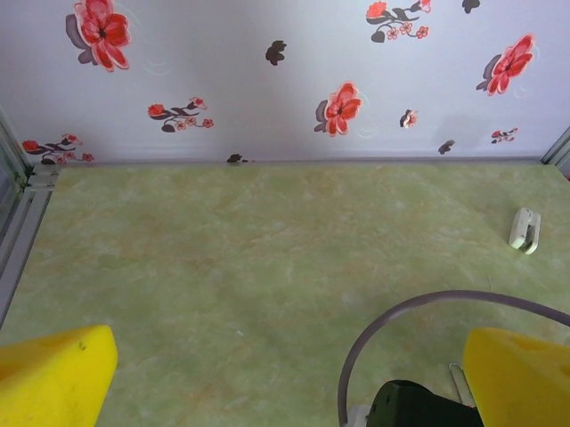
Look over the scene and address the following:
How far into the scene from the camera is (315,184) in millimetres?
703

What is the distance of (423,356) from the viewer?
0.500 m

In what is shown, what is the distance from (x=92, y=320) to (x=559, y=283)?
76.7 centimetres

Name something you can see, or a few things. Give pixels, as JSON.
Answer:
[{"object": "loose grey cable", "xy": [445, 293]}]

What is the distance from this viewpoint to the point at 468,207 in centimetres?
71.8

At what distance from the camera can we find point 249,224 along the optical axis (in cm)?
61.6

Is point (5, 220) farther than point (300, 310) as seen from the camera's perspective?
Yes

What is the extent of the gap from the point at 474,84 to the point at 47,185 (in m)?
0.835

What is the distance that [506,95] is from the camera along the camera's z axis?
727 millimetres

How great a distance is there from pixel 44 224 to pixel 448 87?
772 millimetres

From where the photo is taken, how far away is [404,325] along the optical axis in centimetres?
52.8

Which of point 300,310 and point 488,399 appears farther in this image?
point 300,310

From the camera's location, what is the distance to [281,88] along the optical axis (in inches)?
24.92

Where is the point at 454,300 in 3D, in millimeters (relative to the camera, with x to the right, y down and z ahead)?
(277, 142, 568)

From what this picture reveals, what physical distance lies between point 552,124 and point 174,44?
84.6cm

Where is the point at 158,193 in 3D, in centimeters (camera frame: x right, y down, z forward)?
(-23.0, -3.6, 63.7)

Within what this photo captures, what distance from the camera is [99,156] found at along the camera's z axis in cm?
67.8

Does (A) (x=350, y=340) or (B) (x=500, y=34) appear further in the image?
(B) (x=500, y=34)
